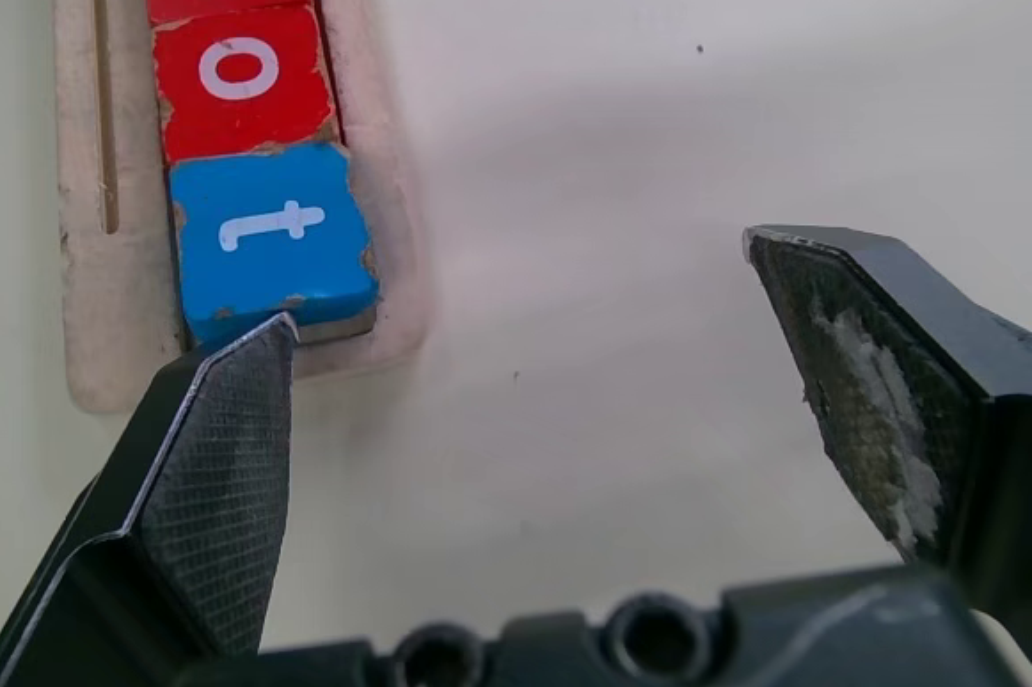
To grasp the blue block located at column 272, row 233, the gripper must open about 3.0 cm.
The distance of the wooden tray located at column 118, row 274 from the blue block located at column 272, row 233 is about 2.5 cm.
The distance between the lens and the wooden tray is 11.3 cm.
